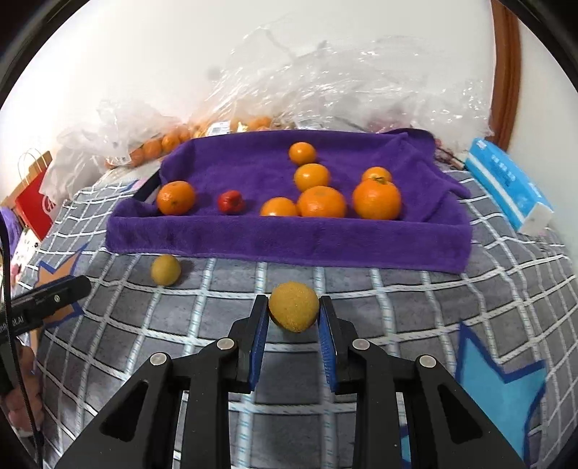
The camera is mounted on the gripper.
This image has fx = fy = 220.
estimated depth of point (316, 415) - 4 inches
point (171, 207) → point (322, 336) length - 7 inches
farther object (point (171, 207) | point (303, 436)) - point (171, 207)
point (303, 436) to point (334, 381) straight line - 2 inches
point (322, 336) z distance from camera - 4 inches
